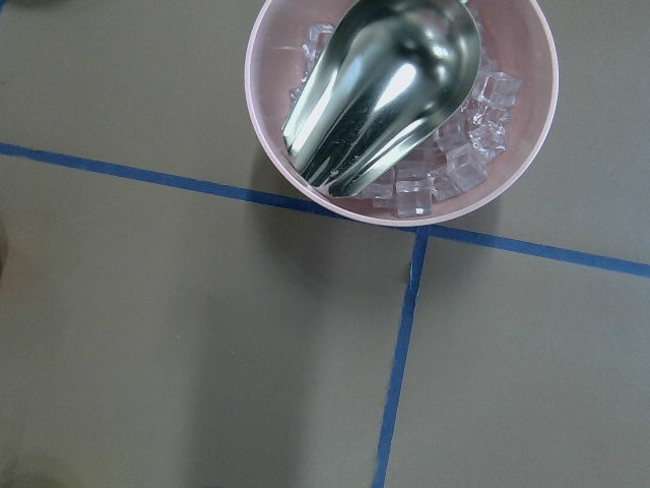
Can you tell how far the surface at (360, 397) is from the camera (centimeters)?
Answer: 37.0cm
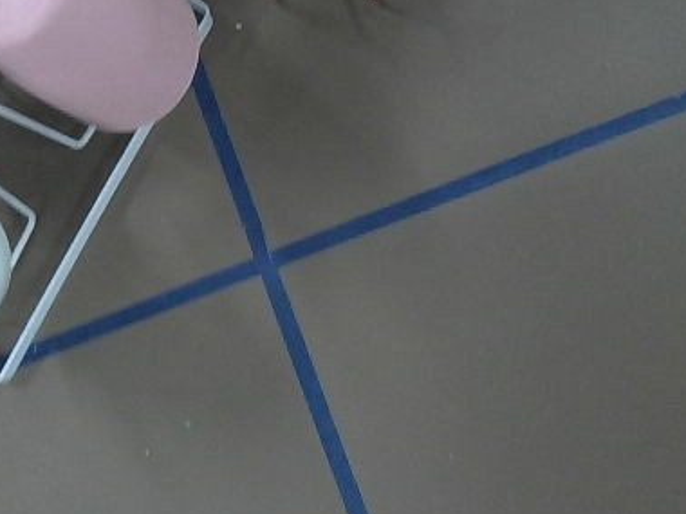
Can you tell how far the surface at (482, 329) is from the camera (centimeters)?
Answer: 44.4cm
